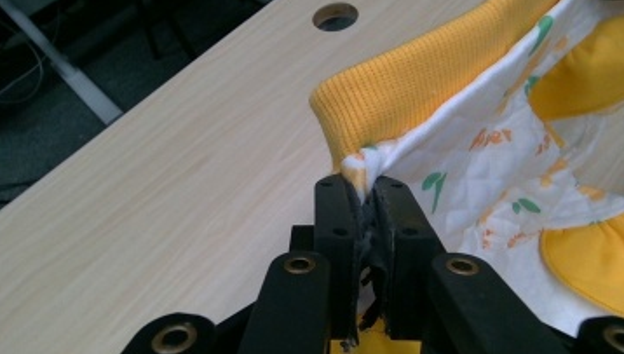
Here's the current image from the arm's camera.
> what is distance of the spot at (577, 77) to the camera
0.149 m
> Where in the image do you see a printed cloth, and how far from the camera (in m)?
(445, 180), 0.142 m
